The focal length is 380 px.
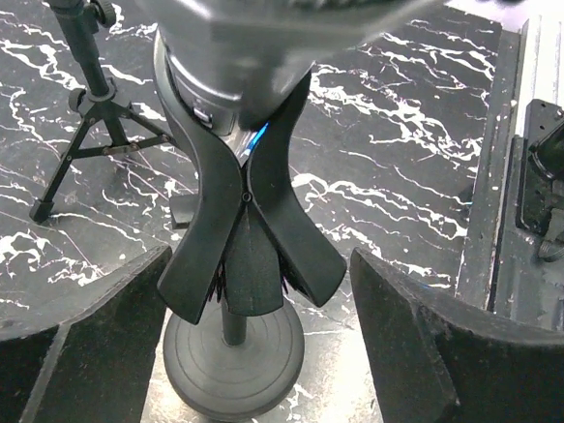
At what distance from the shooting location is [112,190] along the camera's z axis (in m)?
0.361

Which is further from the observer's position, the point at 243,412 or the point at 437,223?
the point at 437,223

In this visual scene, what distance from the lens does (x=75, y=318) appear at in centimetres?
7.6

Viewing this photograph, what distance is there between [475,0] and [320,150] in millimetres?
390

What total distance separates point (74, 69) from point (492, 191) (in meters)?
0.495

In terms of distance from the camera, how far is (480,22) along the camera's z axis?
563mm

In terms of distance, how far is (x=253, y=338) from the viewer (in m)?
0.303

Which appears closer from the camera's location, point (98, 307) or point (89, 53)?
point (98, 307)

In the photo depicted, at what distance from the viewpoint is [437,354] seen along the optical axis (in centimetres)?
7.8

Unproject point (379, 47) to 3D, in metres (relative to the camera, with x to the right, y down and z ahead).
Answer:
(0.130, -0.219, 0.509)

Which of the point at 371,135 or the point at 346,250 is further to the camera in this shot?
the point at 371,135

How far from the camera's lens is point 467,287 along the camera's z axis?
0.363 m

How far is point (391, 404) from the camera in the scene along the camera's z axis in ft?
0.346

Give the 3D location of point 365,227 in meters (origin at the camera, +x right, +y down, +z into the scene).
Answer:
(0.081, 0.016, 0.375)

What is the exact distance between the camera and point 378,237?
0.372 m

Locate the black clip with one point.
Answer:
(204, 236)

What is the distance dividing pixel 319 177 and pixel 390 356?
0.987ft

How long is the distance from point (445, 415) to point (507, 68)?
58.3cm

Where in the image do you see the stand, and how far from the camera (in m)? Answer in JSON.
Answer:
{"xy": [232, 362], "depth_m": 0.295}
